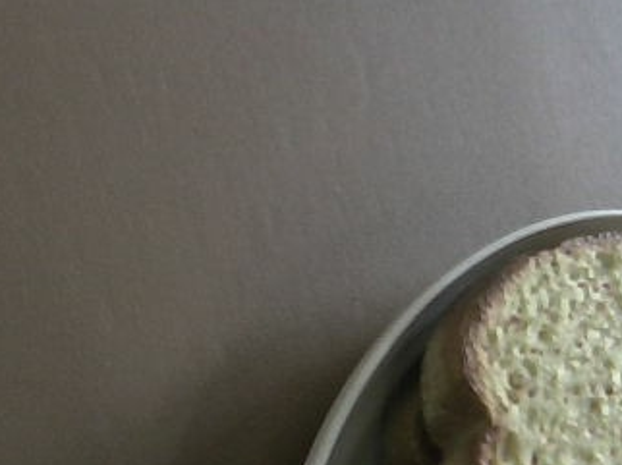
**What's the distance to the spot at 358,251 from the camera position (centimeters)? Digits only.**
21.4

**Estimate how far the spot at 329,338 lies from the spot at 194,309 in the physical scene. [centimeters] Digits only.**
3.3

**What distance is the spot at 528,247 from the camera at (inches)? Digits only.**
7.9

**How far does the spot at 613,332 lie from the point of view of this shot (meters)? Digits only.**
0.186

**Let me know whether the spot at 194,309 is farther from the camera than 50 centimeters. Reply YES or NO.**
NO.

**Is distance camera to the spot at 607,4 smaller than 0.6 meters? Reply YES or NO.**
YES.

